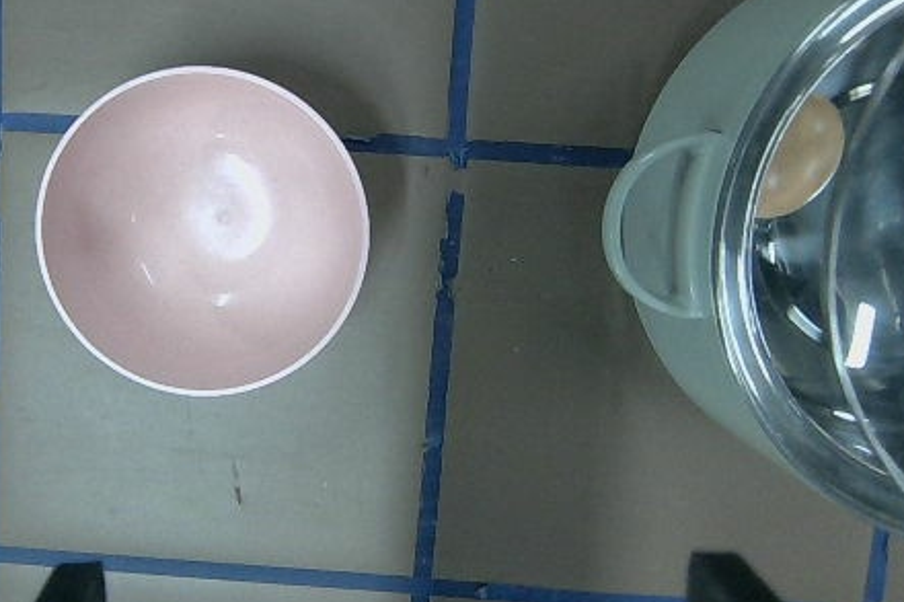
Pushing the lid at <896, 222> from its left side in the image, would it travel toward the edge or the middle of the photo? The edge
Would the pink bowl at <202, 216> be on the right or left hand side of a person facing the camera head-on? Right
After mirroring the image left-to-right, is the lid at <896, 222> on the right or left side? Left
